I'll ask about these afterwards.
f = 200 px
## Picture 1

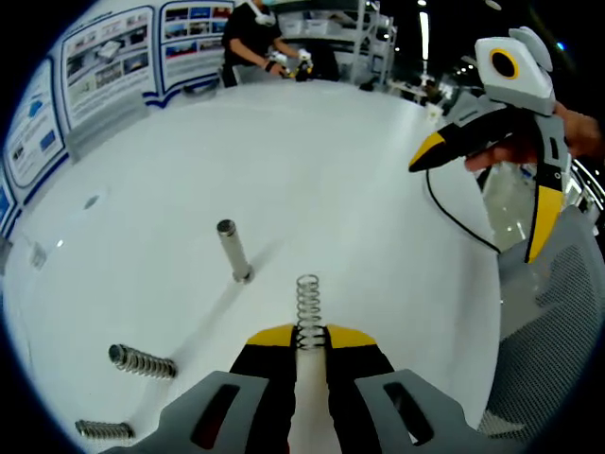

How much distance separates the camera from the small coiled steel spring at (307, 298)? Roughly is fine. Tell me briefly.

Looks like 5 in.

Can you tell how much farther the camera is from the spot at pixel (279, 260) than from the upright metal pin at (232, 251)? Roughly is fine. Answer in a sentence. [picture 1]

My estimate is 2 in.

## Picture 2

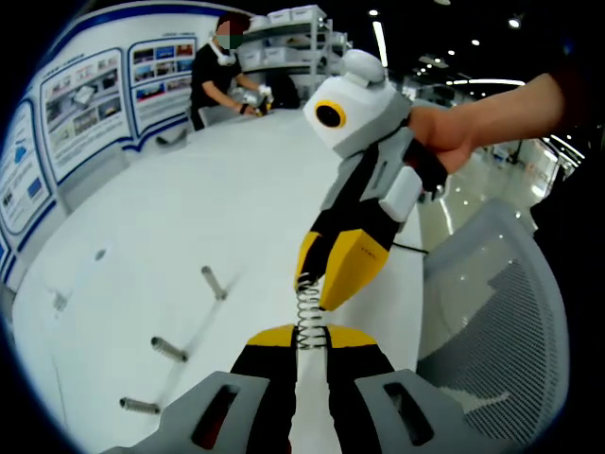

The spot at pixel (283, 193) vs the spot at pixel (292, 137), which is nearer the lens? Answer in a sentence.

The closer one is the spot at pixel (283, 193).

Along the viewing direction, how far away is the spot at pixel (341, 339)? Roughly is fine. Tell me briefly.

4 in from the camera.

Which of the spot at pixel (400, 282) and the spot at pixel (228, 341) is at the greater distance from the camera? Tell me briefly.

the spot at pixel (400, 282)

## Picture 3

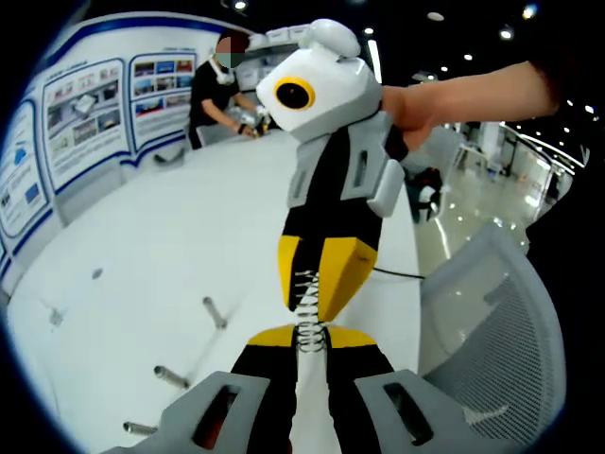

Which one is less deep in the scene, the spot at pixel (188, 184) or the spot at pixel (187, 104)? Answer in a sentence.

The spot at pixel (188, 184) is closer.

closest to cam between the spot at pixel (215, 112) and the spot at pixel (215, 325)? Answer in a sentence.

It looks like the spot at pixel (215, 325) is nearer.

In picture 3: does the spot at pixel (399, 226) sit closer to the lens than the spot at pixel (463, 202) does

Yes

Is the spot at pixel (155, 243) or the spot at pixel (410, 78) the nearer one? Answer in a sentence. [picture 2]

The nearer one is the spot at pixel (155, 243).

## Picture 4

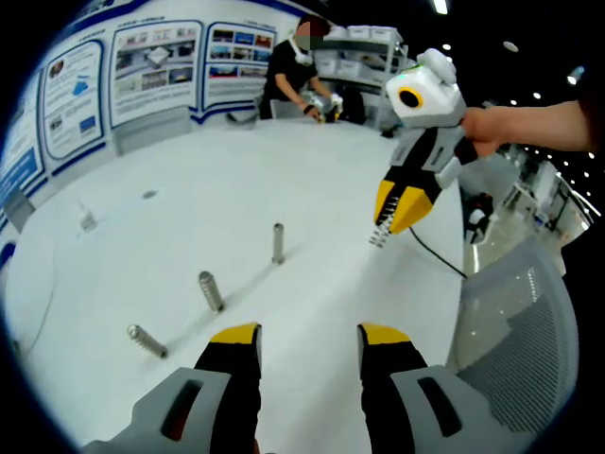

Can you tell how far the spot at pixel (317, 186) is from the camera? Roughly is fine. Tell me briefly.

Close to 17 in.

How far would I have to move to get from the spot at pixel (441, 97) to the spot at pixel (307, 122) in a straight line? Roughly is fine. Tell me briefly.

Looks like 49 in.

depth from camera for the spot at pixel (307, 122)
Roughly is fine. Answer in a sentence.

It's 47 in away.

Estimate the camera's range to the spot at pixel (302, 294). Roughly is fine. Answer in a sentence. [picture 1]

The camera is 5 in from the spot at pixel (302, 294).

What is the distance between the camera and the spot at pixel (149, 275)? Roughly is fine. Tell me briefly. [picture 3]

11 in.

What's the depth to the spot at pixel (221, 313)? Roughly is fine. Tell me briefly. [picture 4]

Roughly 7 in.

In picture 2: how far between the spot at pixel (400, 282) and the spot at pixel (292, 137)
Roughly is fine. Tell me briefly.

approx 28 in

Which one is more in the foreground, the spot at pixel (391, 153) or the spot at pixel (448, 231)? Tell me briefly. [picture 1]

The spot at pixel (448, 231).

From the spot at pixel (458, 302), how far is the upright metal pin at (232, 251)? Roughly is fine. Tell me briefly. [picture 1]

About 8 in apart.

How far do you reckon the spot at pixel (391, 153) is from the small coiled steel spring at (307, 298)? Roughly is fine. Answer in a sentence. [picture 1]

It's about 12 in.

